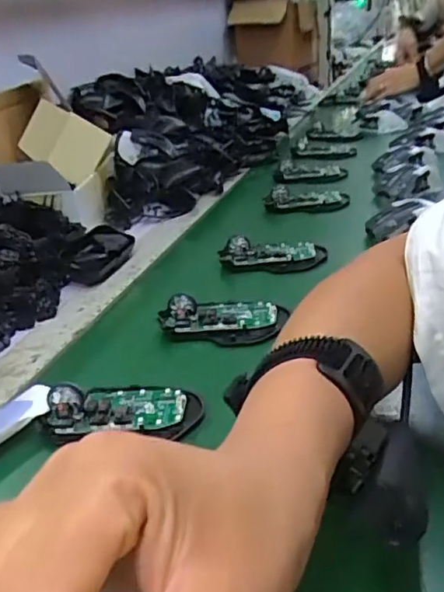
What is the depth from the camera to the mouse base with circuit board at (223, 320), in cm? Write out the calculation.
Edge pixels: (158, 314), (283, 326)
Physical span across the view ≈ 11.2 cm
Span in the image = √((283 - 158)² + (326 - 314)²) = 126 px
Focal length ≈ 590 px
Depth = focal length × physical span / span in the image = 590 × 11.2 / 126 = 52.4 cm
